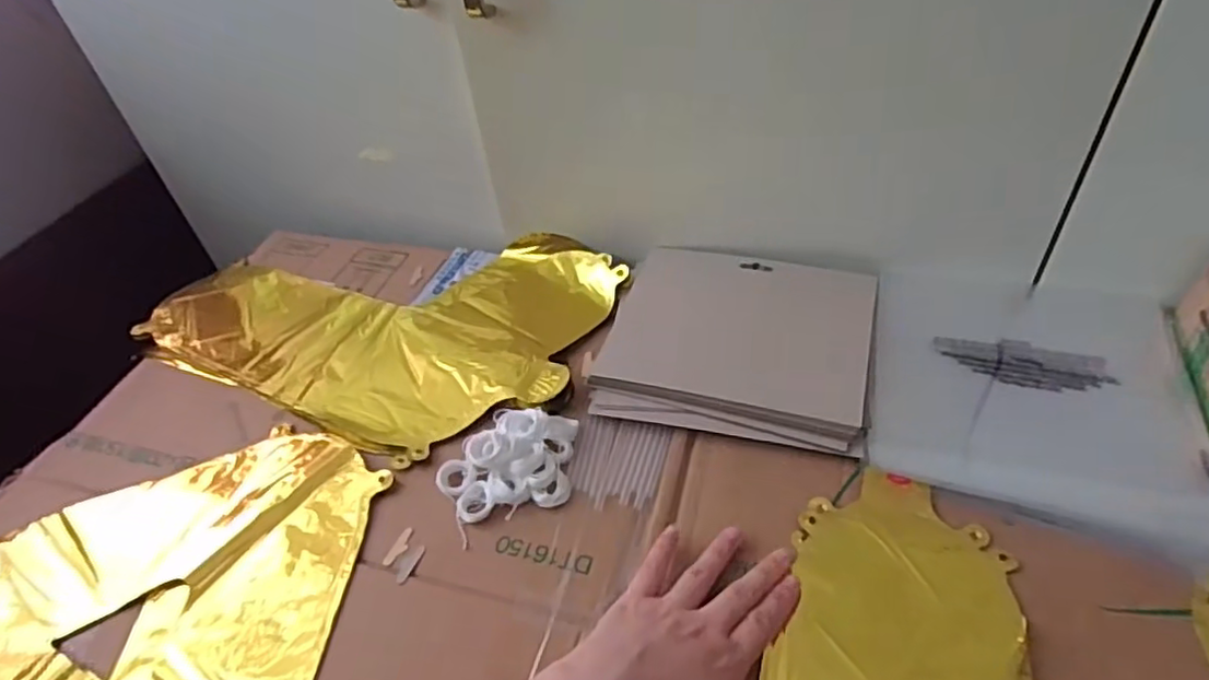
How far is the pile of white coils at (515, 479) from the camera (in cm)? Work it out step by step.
Endpoints: (438, 488), (578, 423)
Physical size: about 10.7 cm
Apparent size = sqrt((578 - 438)^2 + (488 - 423)^2) = 154 px
Focal length: about 700 px
Distance = focal length * physical size / apparent size = 700 * 10.7 / 154 = 48.6 cm
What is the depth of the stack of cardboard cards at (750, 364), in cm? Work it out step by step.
Endpoints: (594, 357), (866, 397)
Physical size: about 21.5 cm
Apparent size = sqrt((866 - 594)^2 + (397 - 357)^2) = 275 px
Distance = focal length * physical size / apparent size = 700 * 21.5 / 275 = 54.7 cm
